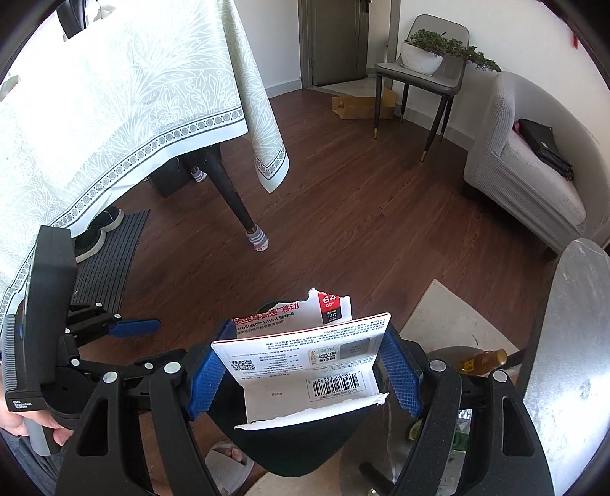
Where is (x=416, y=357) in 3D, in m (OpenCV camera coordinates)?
(0.045, 0.040, 0.080)

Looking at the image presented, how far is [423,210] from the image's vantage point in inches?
32.85

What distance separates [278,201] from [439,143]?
109.4 centimetres

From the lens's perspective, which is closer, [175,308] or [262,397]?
[262,397]

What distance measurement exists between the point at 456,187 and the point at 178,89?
3.772 feet

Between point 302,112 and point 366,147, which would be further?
point 302,112

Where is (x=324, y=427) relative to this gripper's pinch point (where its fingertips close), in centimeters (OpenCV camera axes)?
(2.5, 18.5, 11.7)

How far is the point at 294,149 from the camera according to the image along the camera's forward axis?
42.78 inches

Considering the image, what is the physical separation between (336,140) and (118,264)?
1.200 meters

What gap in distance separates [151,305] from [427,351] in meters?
0.865

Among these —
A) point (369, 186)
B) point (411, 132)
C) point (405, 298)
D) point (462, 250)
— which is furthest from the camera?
point (411, 132)

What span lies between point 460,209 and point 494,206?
267mm

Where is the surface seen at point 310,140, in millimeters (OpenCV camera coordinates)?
(34, -620, 1138)

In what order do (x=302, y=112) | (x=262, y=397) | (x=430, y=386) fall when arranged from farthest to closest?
(x=302, y=112) → (x=262, y=397) → (x=430, y=386)

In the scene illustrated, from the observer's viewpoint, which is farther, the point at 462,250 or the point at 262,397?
the point at 462,250

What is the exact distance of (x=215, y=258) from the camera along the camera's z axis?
0.741m

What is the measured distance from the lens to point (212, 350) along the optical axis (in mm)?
90

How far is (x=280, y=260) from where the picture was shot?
73.1 cm

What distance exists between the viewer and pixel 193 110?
27.3 centimetres

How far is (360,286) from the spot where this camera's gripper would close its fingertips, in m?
0.568

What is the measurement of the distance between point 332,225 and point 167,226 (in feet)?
2.167

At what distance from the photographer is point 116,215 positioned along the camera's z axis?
0.841 meters

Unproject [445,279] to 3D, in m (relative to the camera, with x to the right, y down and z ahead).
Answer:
(0.460, 0.073, 0.665)

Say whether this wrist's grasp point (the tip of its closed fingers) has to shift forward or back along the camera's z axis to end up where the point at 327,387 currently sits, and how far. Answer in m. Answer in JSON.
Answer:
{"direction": "back", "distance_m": 0.020}

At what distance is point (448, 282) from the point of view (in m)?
0.658

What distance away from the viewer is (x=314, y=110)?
1.399 meters

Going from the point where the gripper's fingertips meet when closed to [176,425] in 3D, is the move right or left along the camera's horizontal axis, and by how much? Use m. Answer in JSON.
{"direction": "left", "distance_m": 0.038}
